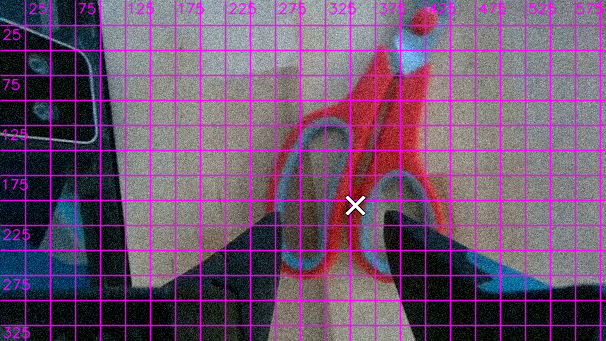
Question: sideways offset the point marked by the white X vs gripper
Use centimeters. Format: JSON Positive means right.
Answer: {"right_cm": 0.9}

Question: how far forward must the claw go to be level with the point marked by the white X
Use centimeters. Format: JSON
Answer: {"answer_cm": 1.9}

